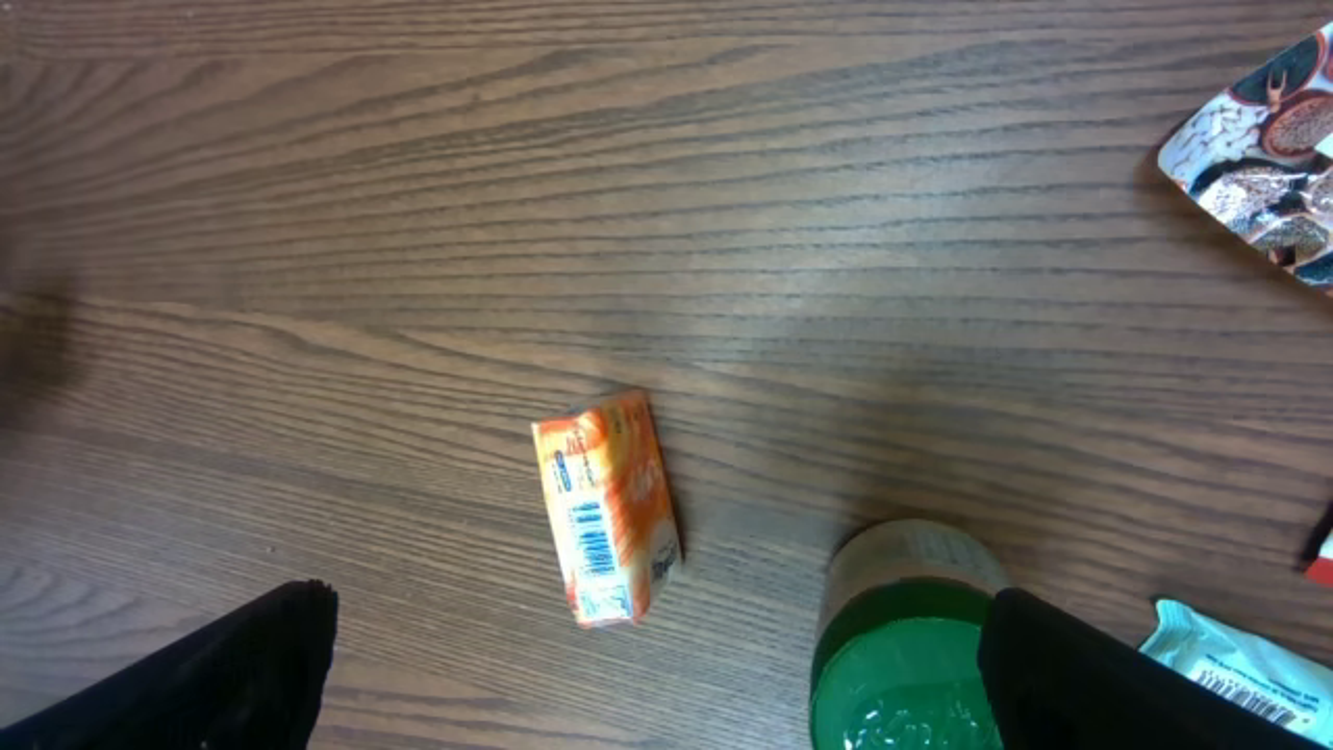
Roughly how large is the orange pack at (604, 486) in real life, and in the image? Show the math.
True size ≈ 7.4 cm
Edge pixels: (587, 406), (635, 622)
Size in pixels = √((635 - 587)² + (622 - 406)²) = 221 px
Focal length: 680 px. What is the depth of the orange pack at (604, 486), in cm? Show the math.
Distance from the camera = focal length · true size / size in pixels = 680 · 7.4 / 221 = 22.8 cm
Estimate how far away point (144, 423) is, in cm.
35.7
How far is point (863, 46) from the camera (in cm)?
23.6
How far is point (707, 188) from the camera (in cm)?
25.7
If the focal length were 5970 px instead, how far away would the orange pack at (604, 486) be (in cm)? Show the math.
Distance from the camera = focal length · true size / size in pixels = 5970 · 7.4 / 221 = 199.9 cm
